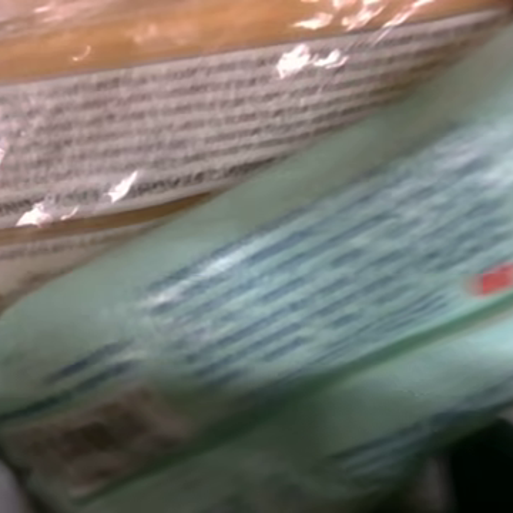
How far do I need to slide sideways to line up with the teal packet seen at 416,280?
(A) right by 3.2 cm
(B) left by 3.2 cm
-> (A)
